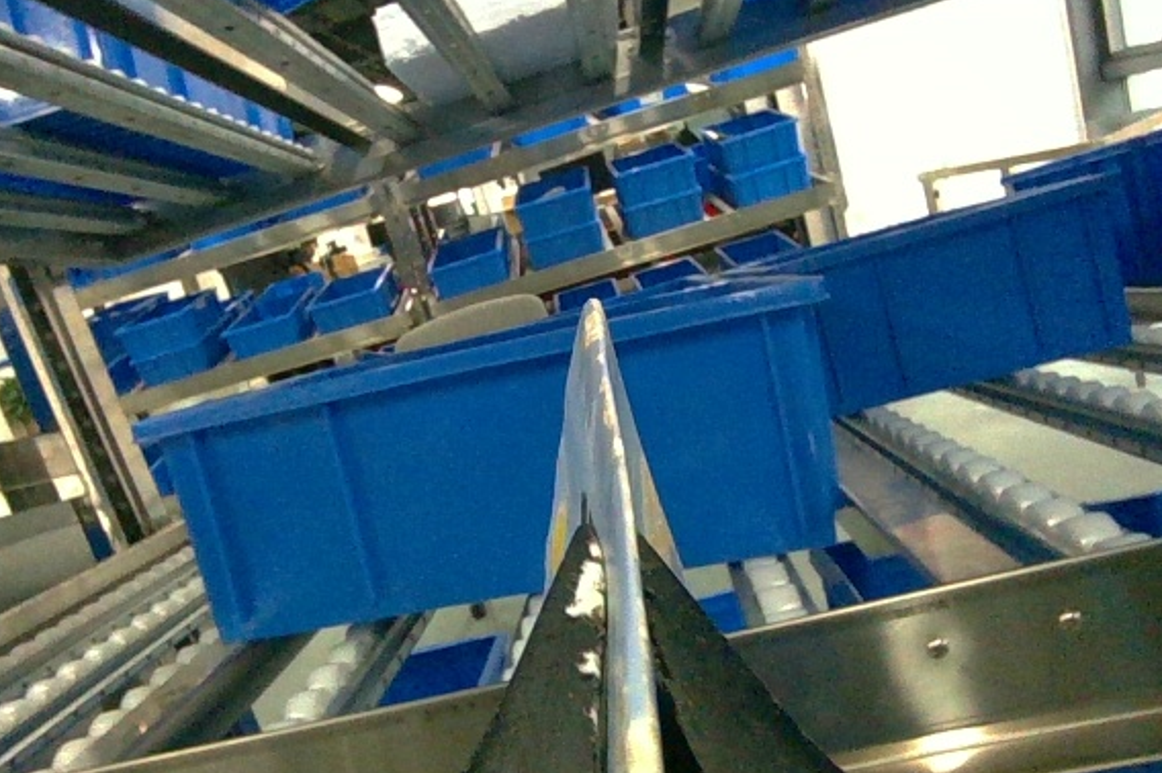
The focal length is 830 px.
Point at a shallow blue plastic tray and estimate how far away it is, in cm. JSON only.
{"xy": [985, 291], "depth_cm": 78.4}
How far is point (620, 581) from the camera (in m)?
0.083
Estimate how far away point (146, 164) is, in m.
1.019
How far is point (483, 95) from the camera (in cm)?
104.3
